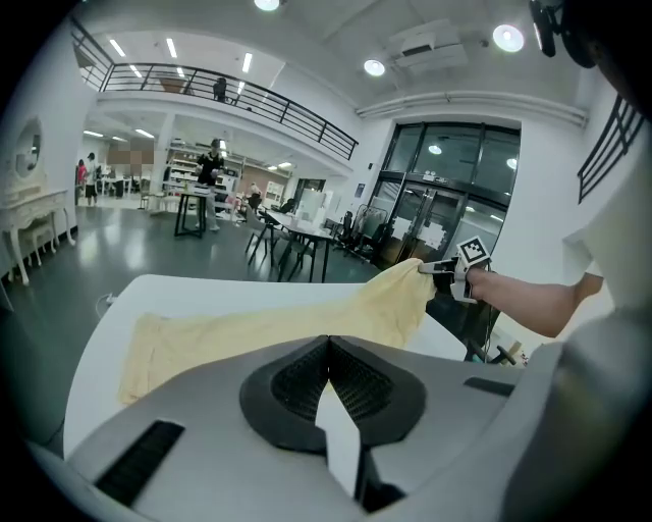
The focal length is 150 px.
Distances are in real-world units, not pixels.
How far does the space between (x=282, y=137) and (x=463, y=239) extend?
509.7cm

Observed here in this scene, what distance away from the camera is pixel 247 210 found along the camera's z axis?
6.309 ft

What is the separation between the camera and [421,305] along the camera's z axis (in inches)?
16.55

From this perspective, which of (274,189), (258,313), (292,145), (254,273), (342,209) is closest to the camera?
(258,313)

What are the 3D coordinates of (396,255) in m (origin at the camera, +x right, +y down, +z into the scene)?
(1.848, -0.132, 3.883)

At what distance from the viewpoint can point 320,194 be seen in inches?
219.00

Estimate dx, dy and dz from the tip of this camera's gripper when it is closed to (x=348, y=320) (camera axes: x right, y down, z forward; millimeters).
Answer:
(61, 138, 358)

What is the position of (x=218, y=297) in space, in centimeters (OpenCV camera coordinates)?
(-30.7, 10.4, 37.8)

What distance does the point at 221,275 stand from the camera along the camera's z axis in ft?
5.297

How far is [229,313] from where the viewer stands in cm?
33.7

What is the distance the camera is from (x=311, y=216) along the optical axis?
5.927 m

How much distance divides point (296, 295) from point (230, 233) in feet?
10.343

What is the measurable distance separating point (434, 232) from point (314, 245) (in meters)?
2.920

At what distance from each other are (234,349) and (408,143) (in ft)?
18.908

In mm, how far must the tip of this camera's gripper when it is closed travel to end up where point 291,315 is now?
338

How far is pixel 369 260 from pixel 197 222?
4555mm

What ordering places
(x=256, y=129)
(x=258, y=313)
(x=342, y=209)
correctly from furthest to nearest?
1. (x=342, y=209)
2. (x=256, y=129)
3. (x=258, y=313)

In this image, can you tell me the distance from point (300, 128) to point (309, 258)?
3.862 m

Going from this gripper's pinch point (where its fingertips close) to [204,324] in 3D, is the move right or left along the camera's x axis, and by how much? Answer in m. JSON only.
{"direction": "left", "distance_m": 0.277}

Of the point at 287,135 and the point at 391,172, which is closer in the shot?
the point at 287,135

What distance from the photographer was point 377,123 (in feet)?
13.233

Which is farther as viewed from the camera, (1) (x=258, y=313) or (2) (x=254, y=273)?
(2) (x=254, y=273)

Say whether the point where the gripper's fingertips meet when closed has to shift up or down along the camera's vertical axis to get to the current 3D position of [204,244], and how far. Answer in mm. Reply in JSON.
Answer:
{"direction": "up", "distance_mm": 317}

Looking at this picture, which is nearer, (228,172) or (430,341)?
(430,341)

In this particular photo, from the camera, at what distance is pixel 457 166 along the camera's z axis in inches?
105.64

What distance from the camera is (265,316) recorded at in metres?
0.375

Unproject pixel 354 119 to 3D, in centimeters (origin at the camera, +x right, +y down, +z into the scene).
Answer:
(95.0, -496.1, 428.1)
